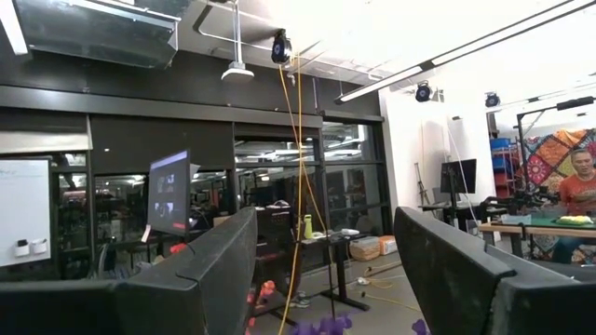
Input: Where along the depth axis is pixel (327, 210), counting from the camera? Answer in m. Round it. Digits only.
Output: 4.6
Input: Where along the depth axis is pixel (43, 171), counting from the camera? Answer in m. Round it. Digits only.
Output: 2.7
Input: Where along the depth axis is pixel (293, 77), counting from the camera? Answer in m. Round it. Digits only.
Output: 4.6
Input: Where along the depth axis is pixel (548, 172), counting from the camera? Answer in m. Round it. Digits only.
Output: 3.1
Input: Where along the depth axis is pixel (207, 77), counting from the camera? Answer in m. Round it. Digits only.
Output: 3.7
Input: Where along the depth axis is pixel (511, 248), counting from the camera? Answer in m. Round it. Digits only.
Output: 2.8
